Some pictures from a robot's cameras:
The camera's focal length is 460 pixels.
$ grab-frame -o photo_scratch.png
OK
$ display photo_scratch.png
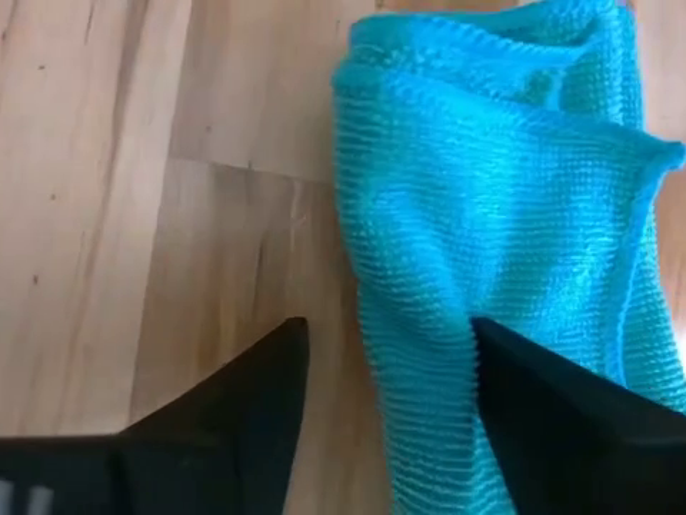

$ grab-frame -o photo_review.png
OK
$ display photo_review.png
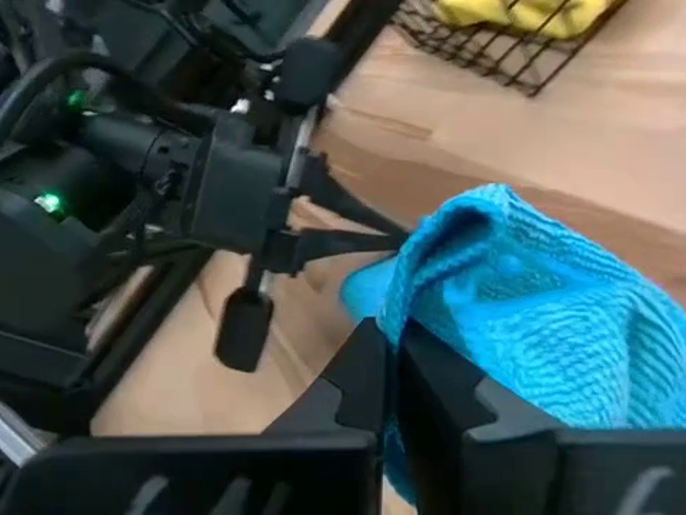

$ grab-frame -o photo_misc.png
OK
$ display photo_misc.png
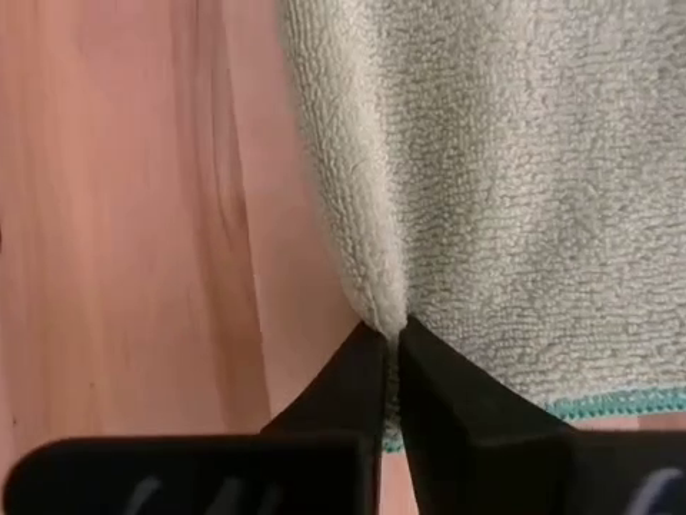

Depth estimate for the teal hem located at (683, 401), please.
The teal hem located at (683, 401) has a depth from the camera of 10.1cm.
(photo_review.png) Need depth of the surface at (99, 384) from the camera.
In camera coordinates, the surface at (99, 384) has a depth of 48.1cm.
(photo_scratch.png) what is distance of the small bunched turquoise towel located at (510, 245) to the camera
The small bunched turquoise towel located at (510, 245) appears at a camera distance of 11.2cm.
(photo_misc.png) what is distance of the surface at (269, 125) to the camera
The surface at (269, 125) lies at roughly 9.8cm from the camera.
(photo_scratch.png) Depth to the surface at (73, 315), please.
Measured from the camera, the surface at (73, 315) is 9.2cm away.
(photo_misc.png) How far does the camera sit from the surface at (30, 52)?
The surface at (30, 52) appears at a camera distance of 9.6cm.
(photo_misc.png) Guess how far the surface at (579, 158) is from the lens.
The surface at (579, 158) lies at roughly 10.1cm from the camera.
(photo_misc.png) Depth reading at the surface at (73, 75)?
The distance between the lens and the surface at (73, 75) is 9.7cm.
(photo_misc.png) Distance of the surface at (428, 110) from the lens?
The surface at (428, 110) appears at a camera distance of 10.1cm.
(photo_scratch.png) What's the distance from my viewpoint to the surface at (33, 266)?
The depth of the surface at (33, 266) is 9.0cm.
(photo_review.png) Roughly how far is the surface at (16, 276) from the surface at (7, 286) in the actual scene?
A straight line from the surface at (16, 276) to the surface at (7, 286) would be 0.7cm long.
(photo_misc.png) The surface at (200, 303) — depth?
The range from the camera to the surface at (200, 303) is 10.3cm.
